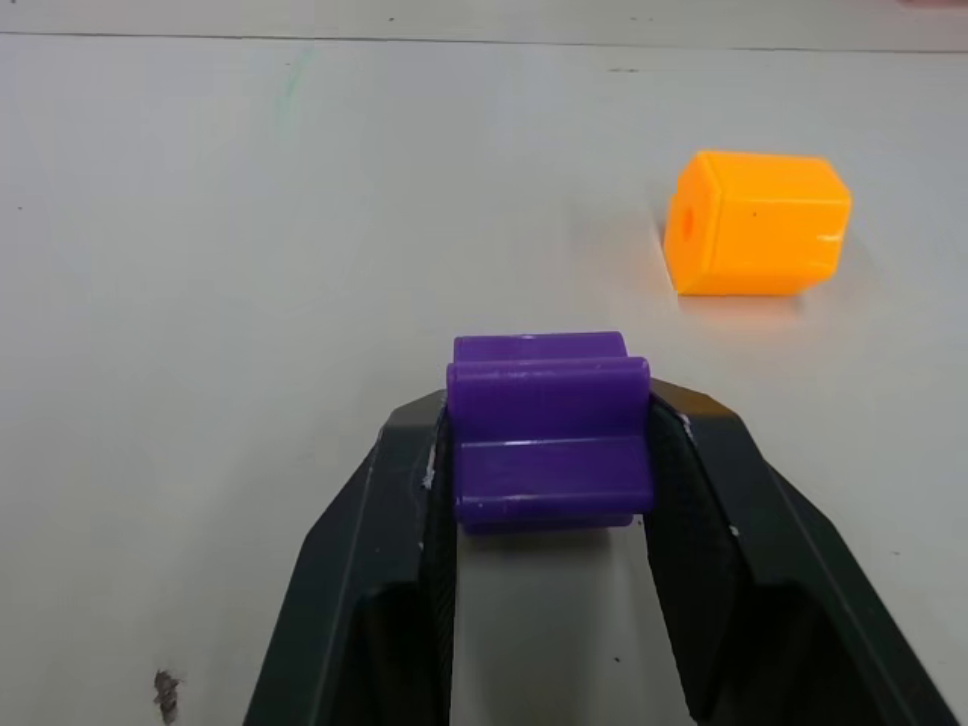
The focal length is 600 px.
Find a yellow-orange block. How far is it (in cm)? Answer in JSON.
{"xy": [758, 220], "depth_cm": 12.3}
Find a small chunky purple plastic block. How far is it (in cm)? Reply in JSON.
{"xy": [546, 409], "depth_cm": 8.5}
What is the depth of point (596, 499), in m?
0.082
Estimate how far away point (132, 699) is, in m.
0.082
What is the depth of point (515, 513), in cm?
8.3
